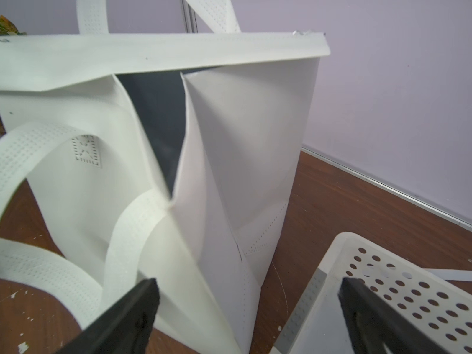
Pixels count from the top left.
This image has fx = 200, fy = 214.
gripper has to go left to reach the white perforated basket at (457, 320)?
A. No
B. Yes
A

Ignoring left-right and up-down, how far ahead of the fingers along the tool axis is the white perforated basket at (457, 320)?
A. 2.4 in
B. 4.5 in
A

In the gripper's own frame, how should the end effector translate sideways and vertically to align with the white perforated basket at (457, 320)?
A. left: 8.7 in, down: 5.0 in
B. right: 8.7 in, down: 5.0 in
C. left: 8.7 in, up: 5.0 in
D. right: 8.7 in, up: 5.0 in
B

